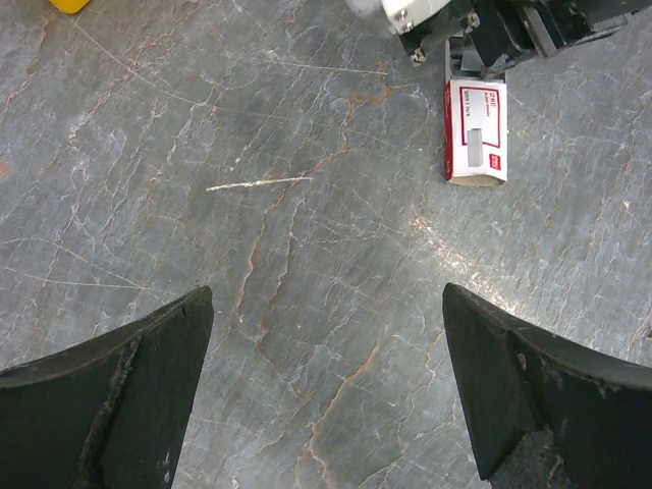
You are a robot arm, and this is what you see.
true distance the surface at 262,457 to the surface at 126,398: 19.1 cm
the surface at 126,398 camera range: 8.7 cm
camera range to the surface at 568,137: 27.6 cm
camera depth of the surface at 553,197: 27.2 cm
